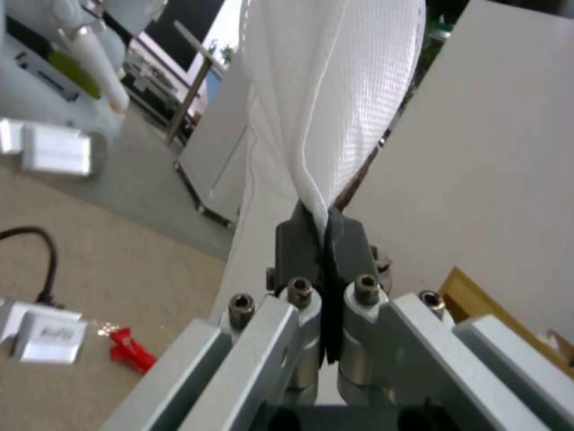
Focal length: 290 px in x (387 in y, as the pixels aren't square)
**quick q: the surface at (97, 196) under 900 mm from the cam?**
no

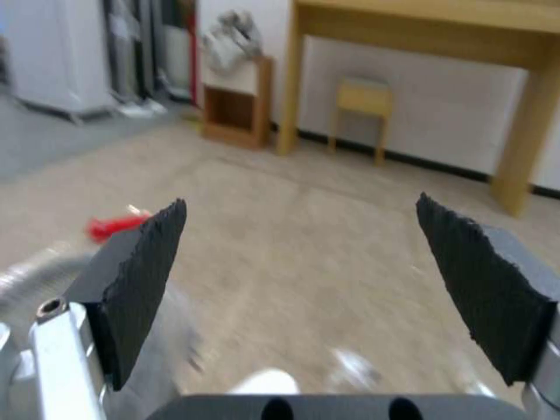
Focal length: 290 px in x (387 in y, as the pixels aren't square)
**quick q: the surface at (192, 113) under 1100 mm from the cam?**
no

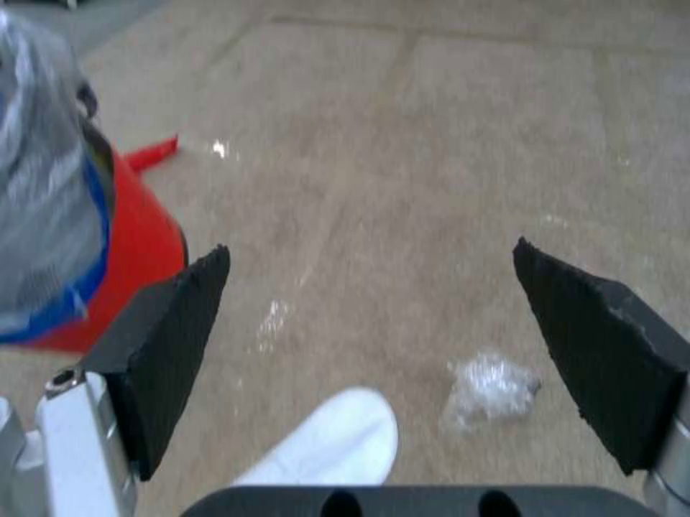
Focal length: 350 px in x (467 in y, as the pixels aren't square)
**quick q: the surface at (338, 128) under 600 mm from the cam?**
no

